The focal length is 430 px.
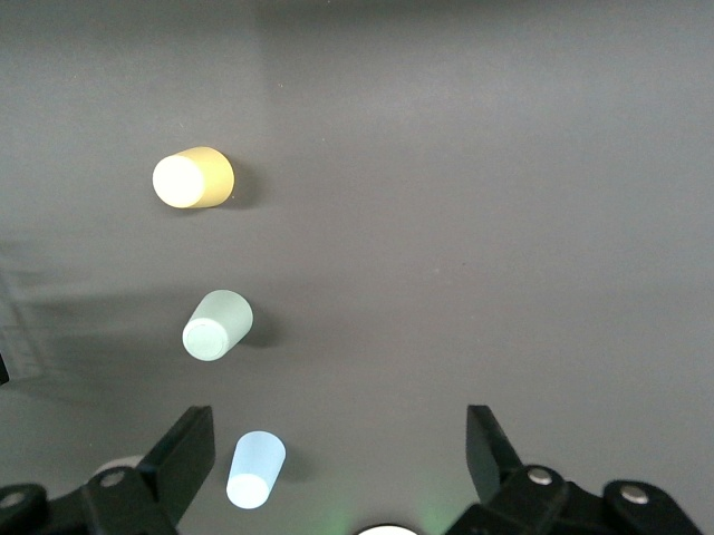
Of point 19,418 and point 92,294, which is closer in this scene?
point 92,294

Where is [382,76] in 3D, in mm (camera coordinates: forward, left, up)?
(520, -27, 233)

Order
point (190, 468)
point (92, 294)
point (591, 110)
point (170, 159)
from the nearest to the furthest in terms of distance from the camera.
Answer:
point (190, 468), point (170, 159), point (591, 110), point (92, 294)

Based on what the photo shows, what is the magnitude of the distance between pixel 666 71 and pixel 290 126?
0.465m

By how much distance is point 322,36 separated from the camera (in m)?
0.507

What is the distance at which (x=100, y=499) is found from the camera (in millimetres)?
99

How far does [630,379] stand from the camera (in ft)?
2.087

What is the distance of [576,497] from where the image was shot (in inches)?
4.07

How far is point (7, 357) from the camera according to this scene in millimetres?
611

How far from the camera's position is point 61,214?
0.559 metres

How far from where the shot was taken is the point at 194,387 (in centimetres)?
62.9

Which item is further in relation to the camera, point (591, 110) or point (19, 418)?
point (19, 418)

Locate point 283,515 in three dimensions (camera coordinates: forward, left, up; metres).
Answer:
(0.693, 0.123, -0.399)

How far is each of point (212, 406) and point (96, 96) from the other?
1.452ft

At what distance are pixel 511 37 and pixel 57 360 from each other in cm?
74.6

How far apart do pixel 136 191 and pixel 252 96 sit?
0.194m

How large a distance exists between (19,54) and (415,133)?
0.481m

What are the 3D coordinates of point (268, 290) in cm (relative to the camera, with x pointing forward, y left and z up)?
(59.1, 12.5, -2.9)

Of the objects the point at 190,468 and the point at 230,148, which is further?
the point at 230,148

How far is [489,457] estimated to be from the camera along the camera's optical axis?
0.391 feet

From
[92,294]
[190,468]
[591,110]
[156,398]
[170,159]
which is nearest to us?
[190,468]

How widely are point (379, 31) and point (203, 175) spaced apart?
0.266m

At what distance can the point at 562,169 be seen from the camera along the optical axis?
1.813ft
